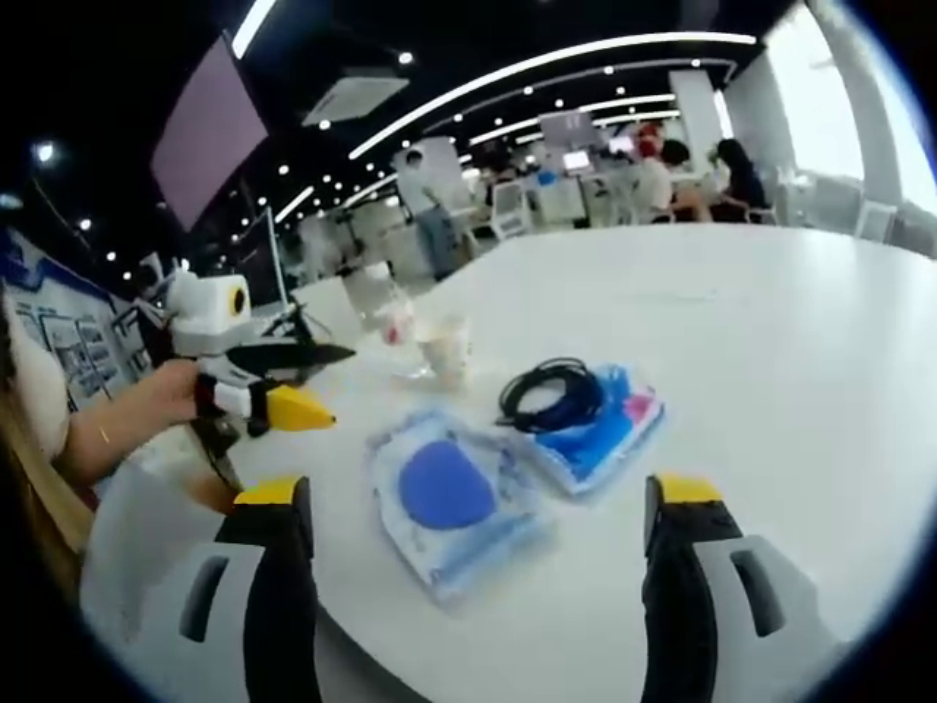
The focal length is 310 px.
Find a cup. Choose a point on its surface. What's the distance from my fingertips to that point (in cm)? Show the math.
Where the fingertips would meet: pixel (500, 472), depth ≈ 12.8 cm
Cup: pixel (444, 340), depth ≈ 37.3 cm
Ahead = object depth - fingertip depth = 37.3 - 12.8 = 24.5 cm
Right of the fingertips ≈ -4.8 cm
Down from the fingertips ≈ -6.1 cm
Straight-line distance = √(ahead² + right² + down²) = √(24.5² + (-4.8)² + (-6.1)²) = 25.7 cm
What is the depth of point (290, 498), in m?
0.081
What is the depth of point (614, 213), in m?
2.647
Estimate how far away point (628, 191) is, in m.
1.954
